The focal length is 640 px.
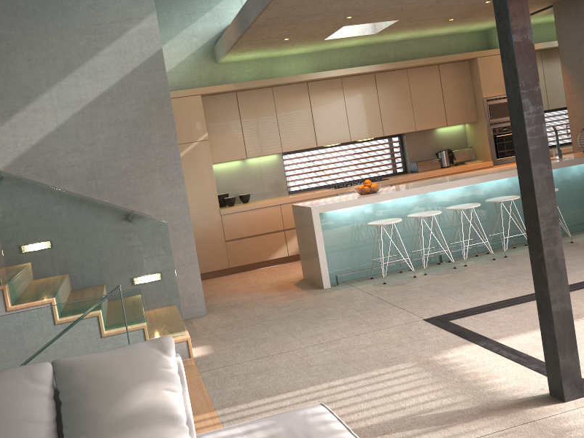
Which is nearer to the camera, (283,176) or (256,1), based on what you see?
(256,1)

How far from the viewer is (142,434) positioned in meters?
2.41

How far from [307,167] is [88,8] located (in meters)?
4.43

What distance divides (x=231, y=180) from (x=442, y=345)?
17.5 feet

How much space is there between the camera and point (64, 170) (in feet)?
20.5

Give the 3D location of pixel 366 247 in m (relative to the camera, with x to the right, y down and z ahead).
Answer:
(0.83, 0.32, 7.29)

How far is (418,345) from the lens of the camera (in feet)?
15.4

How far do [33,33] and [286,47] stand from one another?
3603mm

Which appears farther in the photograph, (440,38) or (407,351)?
(440,38)

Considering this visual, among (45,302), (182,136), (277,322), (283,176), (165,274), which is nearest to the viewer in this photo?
(45,302)

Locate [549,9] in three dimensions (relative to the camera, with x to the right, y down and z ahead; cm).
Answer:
(370, -301, 920)

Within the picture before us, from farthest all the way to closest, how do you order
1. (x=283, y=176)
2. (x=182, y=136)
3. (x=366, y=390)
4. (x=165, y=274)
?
(x=283, y=176) > (x=182, y=136) > (x=165, y=274) > (x=366, y=390)

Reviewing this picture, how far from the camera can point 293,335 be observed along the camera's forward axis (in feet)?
17.9

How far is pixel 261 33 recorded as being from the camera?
7.44m

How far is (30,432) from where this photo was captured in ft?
7.72

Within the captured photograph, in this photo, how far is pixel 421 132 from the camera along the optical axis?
33.2 feet

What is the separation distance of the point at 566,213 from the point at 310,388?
5.08 metres

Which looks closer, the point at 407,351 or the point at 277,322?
the point at 407,351

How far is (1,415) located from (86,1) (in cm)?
490

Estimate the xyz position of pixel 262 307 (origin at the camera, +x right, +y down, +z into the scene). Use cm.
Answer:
(-31, 90, 664)

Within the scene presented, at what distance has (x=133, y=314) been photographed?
3.12 meters

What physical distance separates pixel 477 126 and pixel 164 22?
16.3ft

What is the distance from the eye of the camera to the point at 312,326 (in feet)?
18.4
